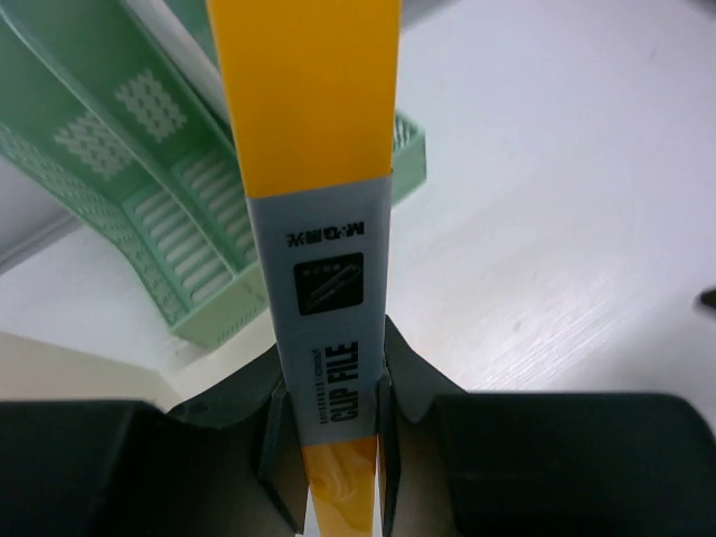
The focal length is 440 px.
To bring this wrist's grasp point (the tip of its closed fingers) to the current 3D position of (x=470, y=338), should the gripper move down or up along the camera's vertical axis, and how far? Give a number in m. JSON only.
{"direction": "down", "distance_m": 0.048}

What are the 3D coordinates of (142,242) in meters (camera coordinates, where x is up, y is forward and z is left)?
(0.040, 0.542, 0.272)

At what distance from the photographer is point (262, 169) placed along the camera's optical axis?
61 mm

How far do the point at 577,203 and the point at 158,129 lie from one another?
1.631 ft

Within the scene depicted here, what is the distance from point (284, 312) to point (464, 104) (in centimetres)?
53.6

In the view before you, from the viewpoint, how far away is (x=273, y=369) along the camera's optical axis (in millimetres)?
95

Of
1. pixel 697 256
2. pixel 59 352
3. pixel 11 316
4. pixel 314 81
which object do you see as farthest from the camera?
pixel 11 316

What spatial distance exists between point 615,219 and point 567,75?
0.202 meters

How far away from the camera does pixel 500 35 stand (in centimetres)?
57.6

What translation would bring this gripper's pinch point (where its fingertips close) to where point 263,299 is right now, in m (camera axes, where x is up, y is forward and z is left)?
(-0.010, 0.323, 0.099)

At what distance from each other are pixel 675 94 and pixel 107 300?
0.719 meters

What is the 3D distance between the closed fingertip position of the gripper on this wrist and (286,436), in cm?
5.9

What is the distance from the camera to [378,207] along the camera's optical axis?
68mm

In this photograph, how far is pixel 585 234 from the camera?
1.511ft

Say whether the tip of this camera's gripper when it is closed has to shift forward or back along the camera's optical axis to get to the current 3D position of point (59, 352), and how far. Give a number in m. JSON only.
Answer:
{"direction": "forward", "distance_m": 0.213}

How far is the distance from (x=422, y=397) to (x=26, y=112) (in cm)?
49.5

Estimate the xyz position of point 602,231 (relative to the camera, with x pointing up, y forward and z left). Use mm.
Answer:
(46, 459, -255)

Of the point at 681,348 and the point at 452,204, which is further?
the point at 452,204

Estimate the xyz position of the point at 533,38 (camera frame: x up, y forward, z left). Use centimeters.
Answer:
(30.7, 56.4, -22.4)

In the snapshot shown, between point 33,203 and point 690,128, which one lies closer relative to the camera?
point 690,128

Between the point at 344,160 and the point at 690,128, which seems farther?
the point at 690,128

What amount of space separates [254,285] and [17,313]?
356 mm

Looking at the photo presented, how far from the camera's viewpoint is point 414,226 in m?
0.499

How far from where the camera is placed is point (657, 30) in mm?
535

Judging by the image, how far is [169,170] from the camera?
1.899 ft

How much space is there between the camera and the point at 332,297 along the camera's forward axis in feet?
0.257

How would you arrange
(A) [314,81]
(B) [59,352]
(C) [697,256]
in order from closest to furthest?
(A) [314,81]
(B) [59,352]
(C) [697,256]
